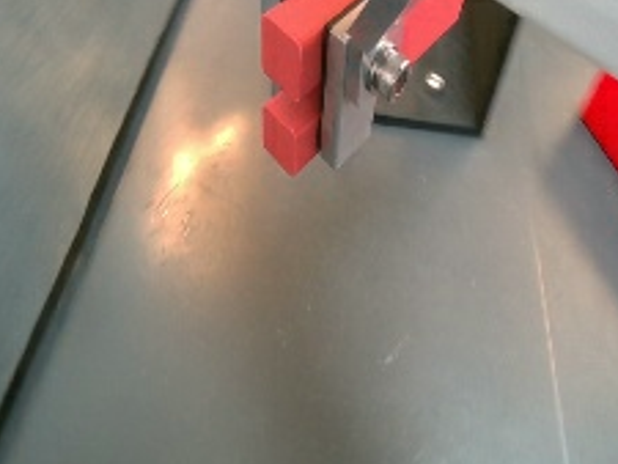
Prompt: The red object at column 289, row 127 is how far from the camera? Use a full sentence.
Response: Measured from the camera, the red object at column 289, row 127 is 14 centimetres away.

